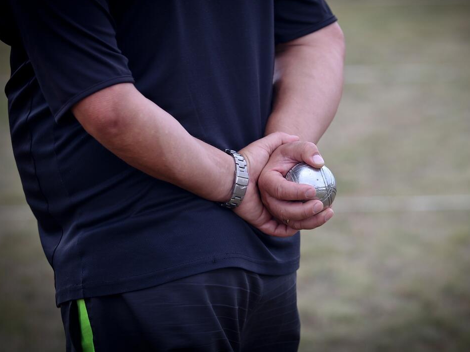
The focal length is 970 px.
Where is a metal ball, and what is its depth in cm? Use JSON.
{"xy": [315, 181], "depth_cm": 136.0}
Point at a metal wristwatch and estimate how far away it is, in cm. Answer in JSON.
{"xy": [238, 180], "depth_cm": 134.3}
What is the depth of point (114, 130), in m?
1.234
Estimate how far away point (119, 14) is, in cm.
128.4
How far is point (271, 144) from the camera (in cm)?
141.7
